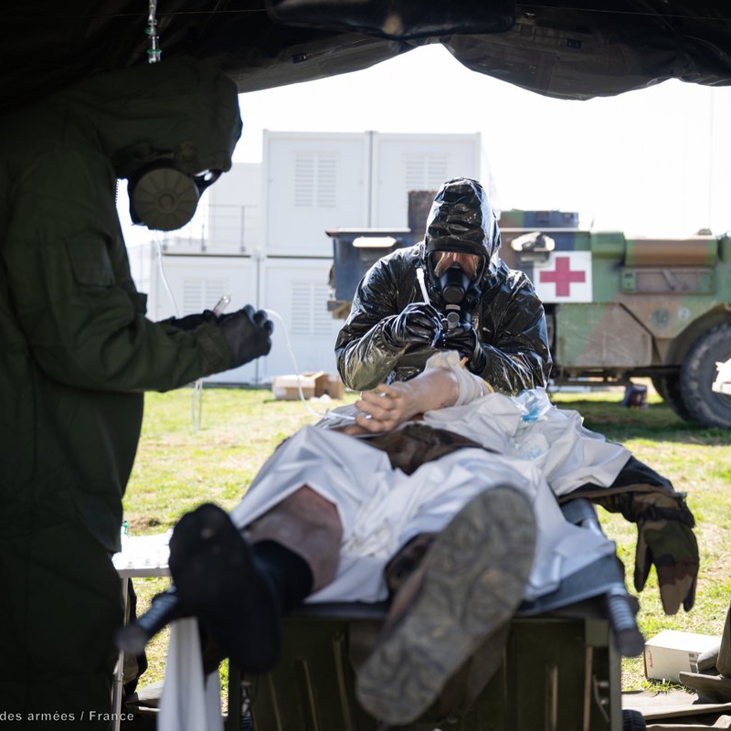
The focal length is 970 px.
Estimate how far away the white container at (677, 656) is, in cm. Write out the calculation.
Edges: (644, 647), (718, 647)
True span ≈ 29.1 cm
Span in the image = 718 - 644 = 74 px
Distance = focal length · true span / span in the image = 970 · 29.1 / 74 = 381.4 cm
